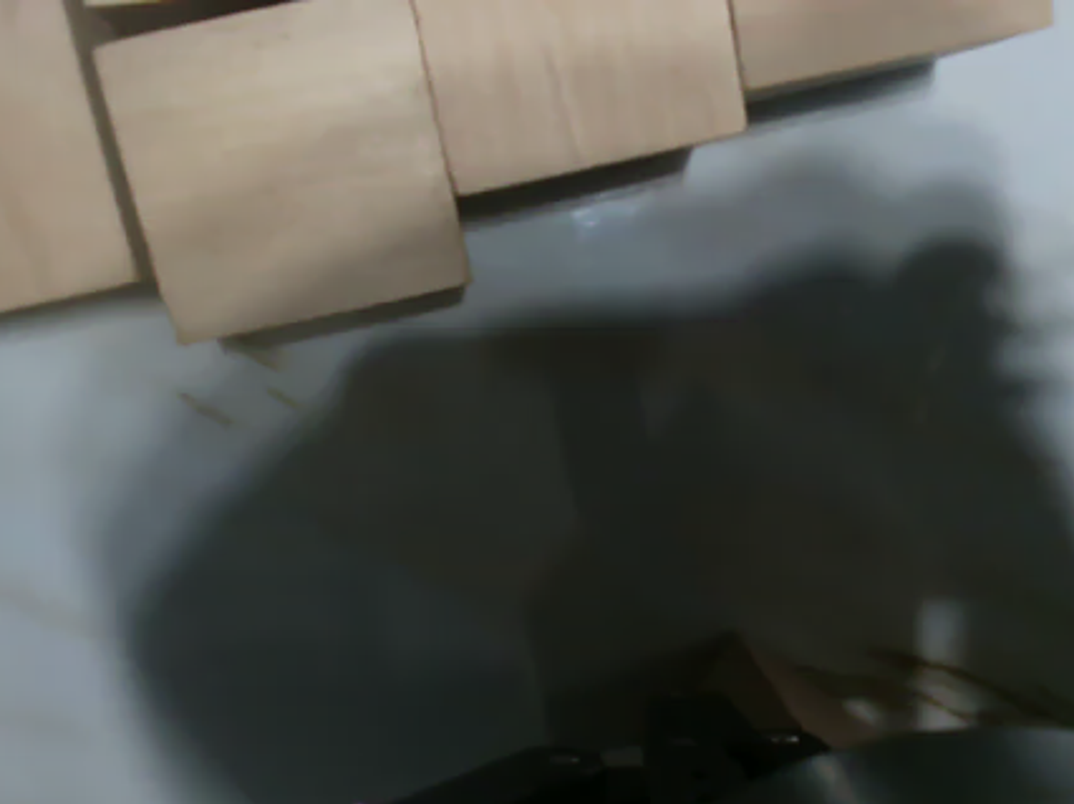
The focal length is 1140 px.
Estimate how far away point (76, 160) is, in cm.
18.0
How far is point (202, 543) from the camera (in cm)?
24.5
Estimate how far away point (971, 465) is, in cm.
24.5
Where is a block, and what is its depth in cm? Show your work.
Position in the image: (268, 99)
Endpoints: (137, 196), (435, 131)
Span in pixels = √((435 - 137)² + (196 - 131)²) = 305 px
True span ≈ 4.9 cm
Distance from the camera = focal length × true span / span in pixels = 1140 × 4.9 / 305 = 18.3 cm
